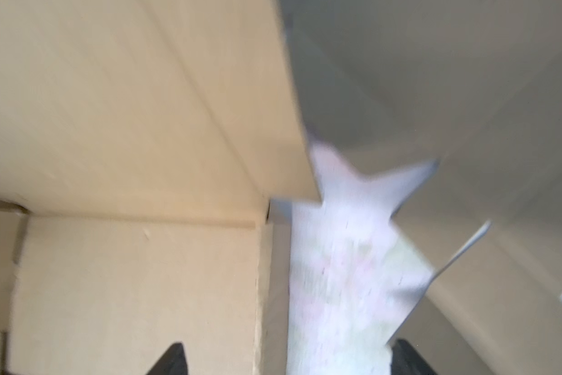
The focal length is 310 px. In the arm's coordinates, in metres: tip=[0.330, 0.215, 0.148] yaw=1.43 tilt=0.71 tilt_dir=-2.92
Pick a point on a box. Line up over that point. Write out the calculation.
Box: pixel (133, 288)
Where the gripper would land: (335, 293)
Error right in the picture ≈ -0.174 m
Error up in the picture ≈ -0.002 m
Picture right, in the arm's axes = (cos(yaw), sin(yaw)) = (cos(1.43), sin(1.43)) = (0.140, 0.990)
Picture up, in the arm's axes = (-sin(yaw), cos(yaw)) = (-0.990, 0.140)
Move = error right × picture right + error up × picture up = -0.174 × (0.140, 0.990) + (-0.002) × (-0.990, 0.140) = (-0.022, -0.173) m
Goal = tip + move = (0.330, 0.215) + (-0.022, -0.173) = (0.308, 0.042) m
Length of the move = √((-0.022)² + (-0.173)²) = 0.174 m
Lined up to begin with (within 0.02 m)? 0.174 ≥ 0.02, so no
